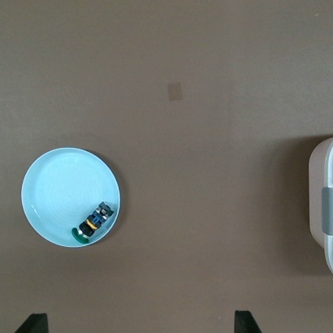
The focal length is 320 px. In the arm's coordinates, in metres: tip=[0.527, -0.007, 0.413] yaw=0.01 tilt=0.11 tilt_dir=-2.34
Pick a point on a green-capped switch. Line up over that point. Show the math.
Green-capped switch: at (92, 222)
Going straight down, the gripper lands at: (175, 194)
Gap right in the picture ~ -0.144 m
Gap up in the picture ~ -0.042 m
Picture right, in the arm's axes = (cos(yaw), sin(yaw)) = (cos(0.01), sin(0.01)) = (1.000, 0.010)
Picture up, in the arm's axes = (-sin(yaw), cos(yaw)) = (-0.010, 1.000)
Move = gap right * picture right + gap up * picture up = -0.144 * (1.000, 0.010) + (-0.042) * (-0.010, 1.000) = (-0.144, -0.043) m
Target = tip + move = (0.527, -0.007) + (-0.144, -0.043) = (0.383, -0.050) m
Distance to move = sqrt((-0.144)**2 + (-0.043)**2) = 0.150 m
Lined up already (within 0.02 m)? 0.150 >= 0.02, so no
